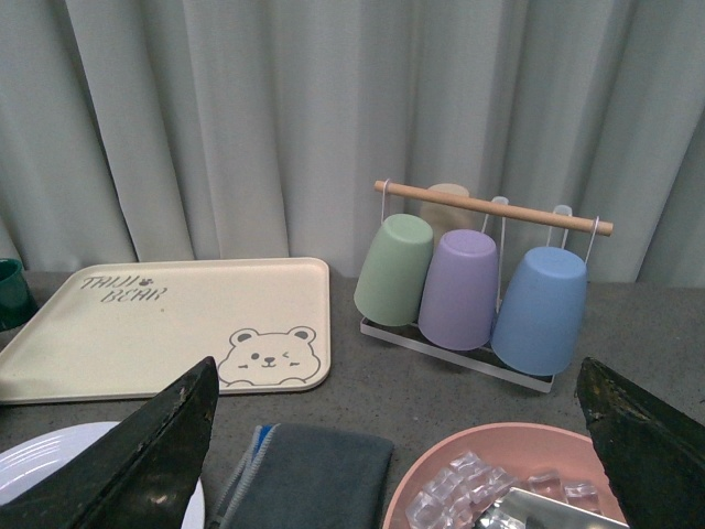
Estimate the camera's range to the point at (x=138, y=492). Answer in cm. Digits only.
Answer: 6.9
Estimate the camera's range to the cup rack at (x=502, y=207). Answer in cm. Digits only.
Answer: 46.3
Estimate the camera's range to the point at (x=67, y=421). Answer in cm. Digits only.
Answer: 43.7
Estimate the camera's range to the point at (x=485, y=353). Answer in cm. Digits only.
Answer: 48.3
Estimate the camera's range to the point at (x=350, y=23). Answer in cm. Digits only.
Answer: 48.7
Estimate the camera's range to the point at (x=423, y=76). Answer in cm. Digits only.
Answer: 56.0
